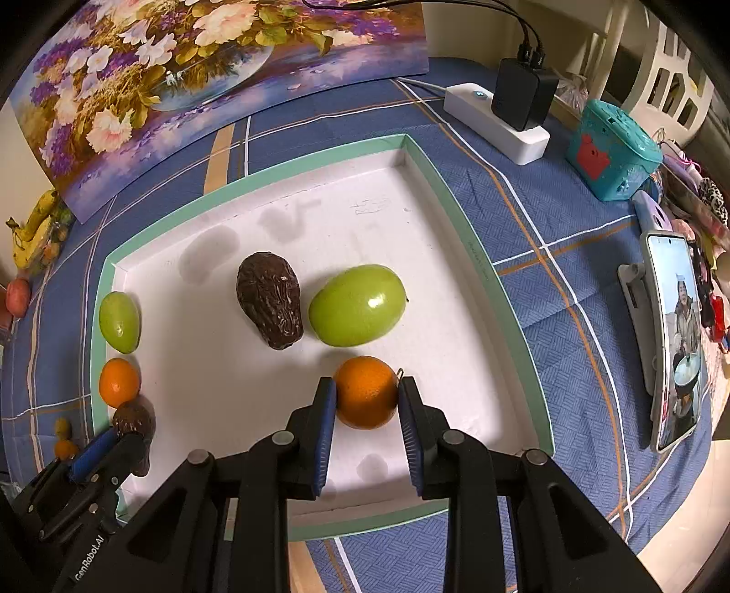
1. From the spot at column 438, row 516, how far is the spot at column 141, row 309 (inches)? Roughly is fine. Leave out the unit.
11
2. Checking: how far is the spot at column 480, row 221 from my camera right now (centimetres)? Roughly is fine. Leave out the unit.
18
